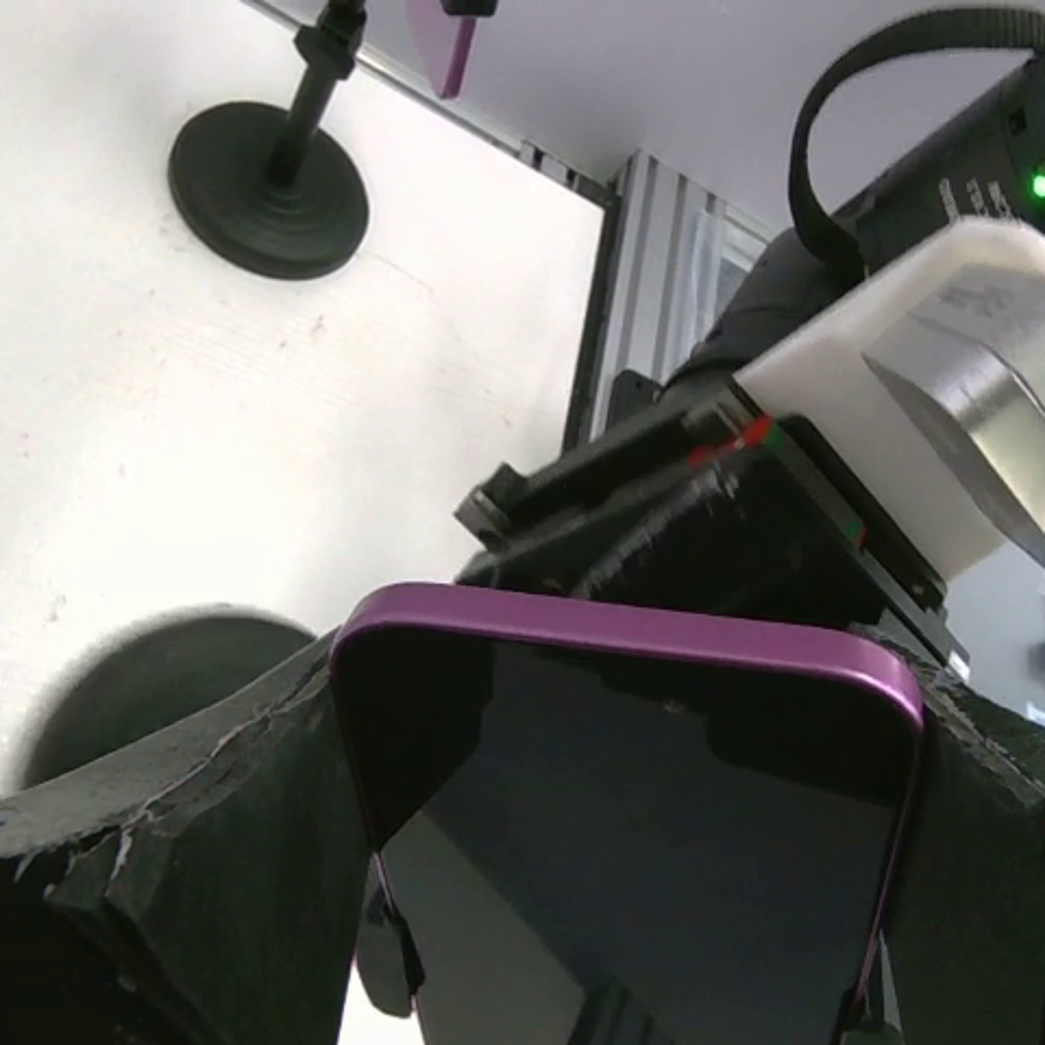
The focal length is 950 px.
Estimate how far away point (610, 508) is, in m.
0.187
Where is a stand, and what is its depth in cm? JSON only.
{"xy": [268, 190], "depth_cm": 53.7}
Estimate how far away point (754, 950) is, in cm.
12.7
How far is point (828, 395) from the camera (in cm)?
17.3
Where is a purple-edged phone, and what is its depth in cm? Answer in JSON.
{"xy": [634, 767], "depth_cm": 11.4}
